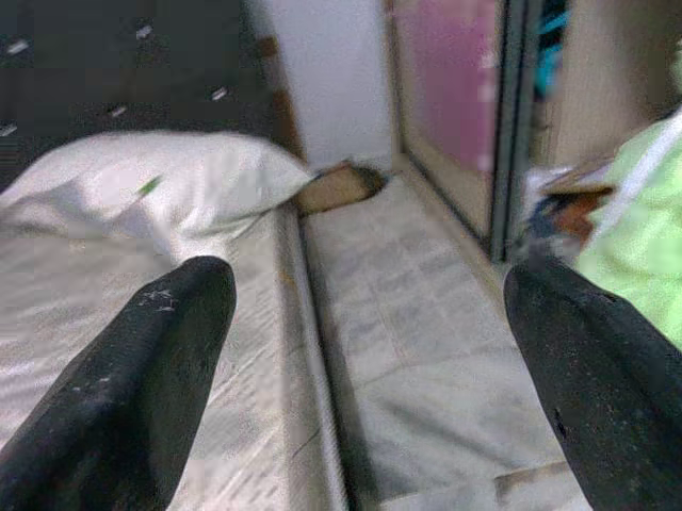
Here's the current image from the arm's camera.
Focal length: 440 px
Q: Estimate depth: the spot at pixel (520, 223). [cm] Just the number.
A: 109.7
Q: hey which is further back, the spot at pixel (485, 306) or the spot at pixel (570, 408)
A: spot at pixel (485, 306)
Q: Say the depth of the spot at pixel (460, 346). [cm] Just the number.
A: 103.8
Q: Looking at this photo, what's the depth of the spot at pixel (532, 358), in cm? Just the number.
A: 9.0
